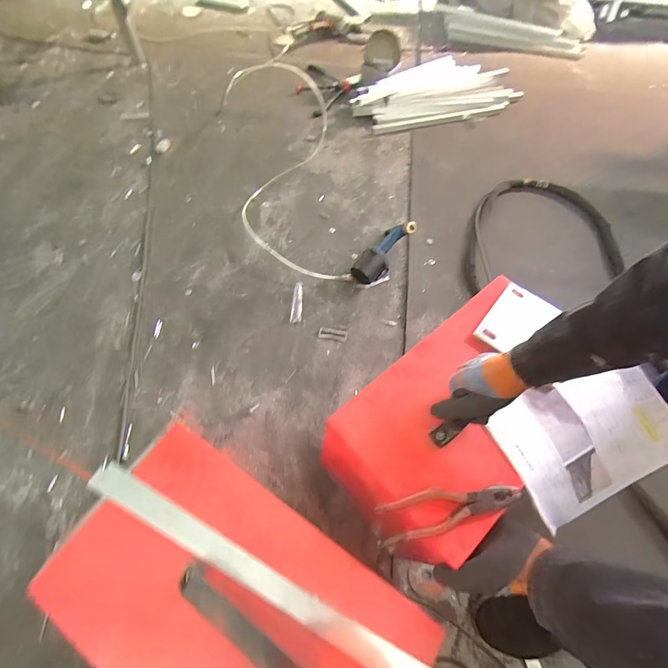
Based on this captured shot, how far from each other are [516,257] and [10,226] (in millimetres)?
1775

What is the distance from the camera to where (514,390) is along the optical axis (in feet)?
1.44

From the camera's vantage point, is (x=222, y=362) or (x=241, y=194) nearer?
(x=222, y=362)

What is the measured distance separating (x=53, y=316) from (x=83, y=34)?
189.6 centimetres

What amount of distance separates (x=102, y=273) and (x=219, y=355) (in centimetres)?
50.1

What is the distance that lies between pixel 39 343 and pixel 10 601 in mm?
620

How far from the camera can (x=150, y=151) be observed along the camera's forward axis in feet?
4.91

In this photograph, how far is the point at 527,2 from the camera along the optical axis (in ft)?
6.25

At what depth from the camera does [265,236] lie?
3.961 ft

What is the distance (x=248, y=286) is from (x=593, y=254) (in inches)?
44.80

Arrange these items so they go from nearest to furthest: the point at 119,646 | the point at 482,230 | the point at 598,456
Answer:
1. the point at 119,646
2. the point at 598,456
3. the point at 482,230

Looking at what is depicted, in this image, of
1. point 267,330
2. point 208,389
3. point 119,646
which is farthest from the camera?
point 267,330

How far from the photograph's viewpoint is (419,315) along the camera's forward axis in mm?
1075

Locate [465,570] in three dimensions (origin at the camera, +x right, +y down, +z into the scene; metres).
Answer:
(0.162, 0.290, 0.438)

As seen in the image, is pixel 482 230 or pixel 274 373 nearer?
pixel 274 373

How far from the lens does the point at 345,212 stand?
1.28m

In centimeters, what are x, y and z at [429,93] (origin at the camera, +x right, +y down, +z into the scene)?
(44.3, -112.1, 166.0)

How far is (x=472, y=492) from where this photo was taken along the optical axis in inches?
19.39

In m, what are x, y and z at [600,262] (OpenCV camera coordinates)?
(0.874, -0.234, 1.169)

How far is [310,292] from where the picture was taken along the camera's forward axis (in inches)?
43.63

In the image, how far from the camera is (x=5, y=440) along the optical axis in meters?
0.84

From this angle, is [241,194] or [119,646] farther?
[241,194]

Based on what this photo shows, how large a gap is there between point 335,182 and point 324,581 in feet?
4.25
